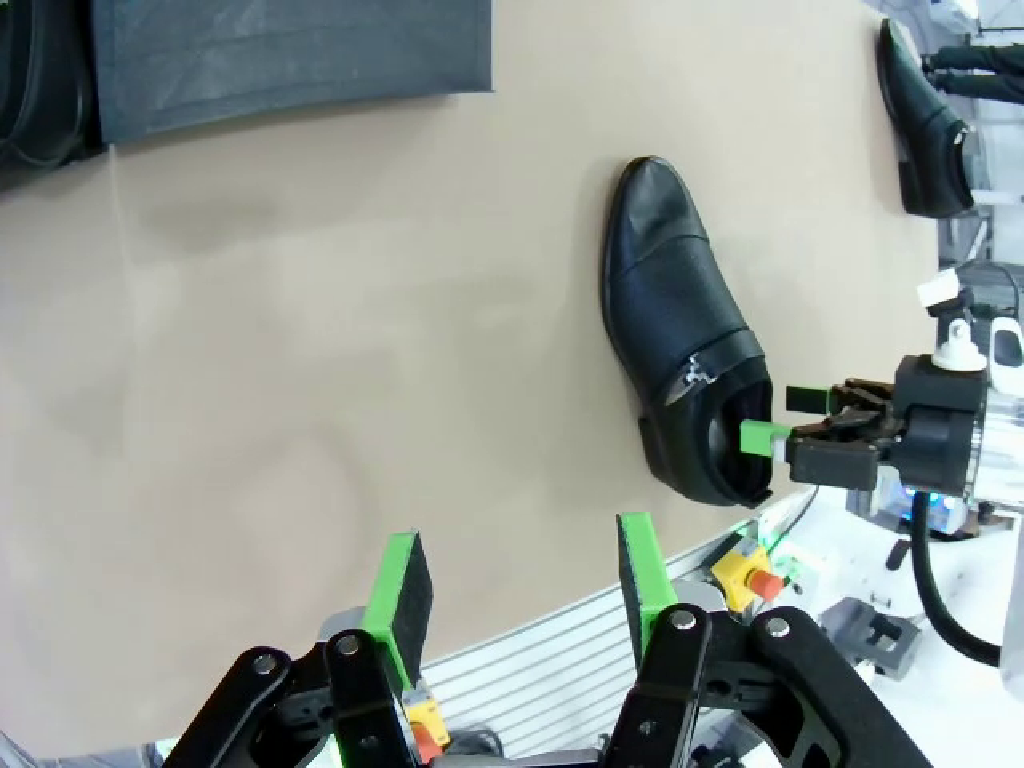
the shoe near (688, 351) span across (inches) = 3.9
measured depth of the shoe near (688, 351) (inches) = 15.7
